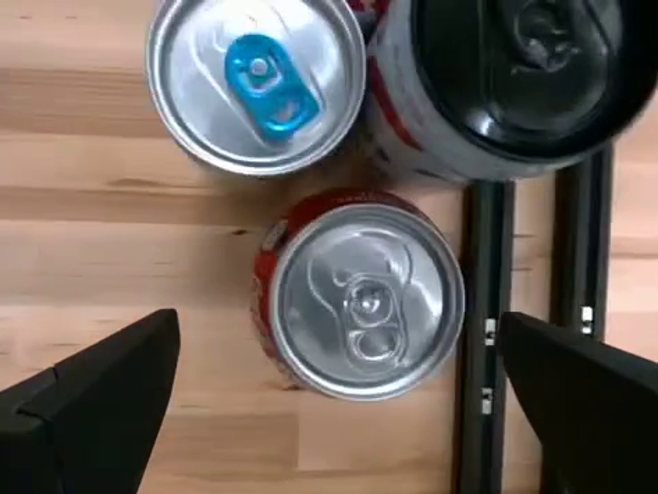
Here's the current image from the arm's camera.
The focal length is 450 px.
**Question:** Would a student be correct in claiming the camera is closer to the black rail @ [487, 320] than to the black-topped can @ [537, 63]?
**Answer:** no

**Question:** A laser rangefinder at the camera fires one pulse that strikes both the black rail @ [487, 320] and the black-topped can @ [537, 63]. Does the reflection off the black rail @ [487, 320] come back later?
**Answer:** yes

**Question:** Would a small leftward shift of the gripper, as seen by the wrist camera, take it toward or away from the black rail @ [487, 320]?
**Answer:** away from

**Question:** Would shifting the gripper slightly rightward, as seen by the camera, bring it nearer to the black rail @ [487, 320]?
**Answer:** yes

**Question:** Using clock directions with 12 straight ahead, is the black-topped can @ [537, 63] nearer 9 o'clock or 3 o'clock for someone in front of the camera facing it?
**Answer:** 9 o'clock

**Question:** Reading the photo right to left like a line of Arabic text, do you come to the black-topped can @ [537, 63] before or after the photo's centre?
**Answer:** before

